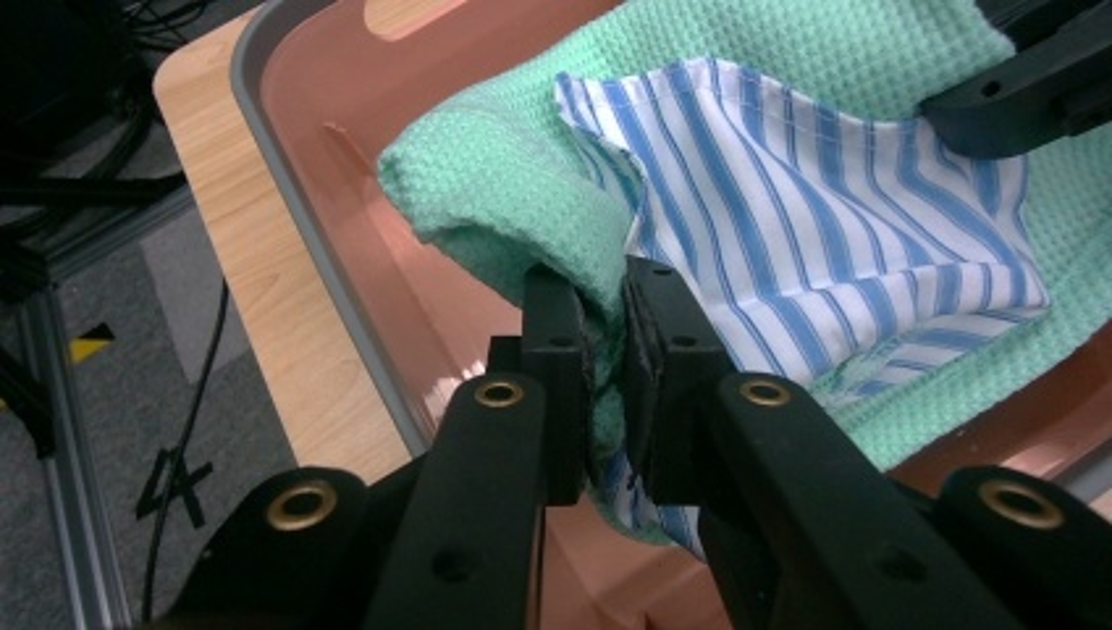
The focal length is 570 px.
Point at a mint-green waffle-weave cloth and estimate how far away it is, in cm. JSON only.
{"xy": [491, 190], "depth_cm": 9.4}
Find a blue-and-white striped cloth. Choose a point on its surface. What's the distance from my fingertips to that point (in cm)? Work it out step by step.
Where the fingertips would meet: at (607, 347), depth ≈ 11.2 cm
Blue-and-white striped cloth: at (840, 234), depth ≈ 12.0 cm
Forward = object depth - fingertip depth = 12.0 - 11.2 = 0.8 cm
Right of the fingertips ≈ 5.0 cm
Down from the fingertips ≈ -2.3 cm
Total distance = √(forward² + right² + down²) = √(0.8² + 5.0² + (-2.3)²) = 5.6 cm
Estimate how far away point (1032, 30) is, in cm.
11.1
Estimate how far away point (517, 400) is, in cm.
7.2
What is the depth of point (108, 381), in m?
0.990
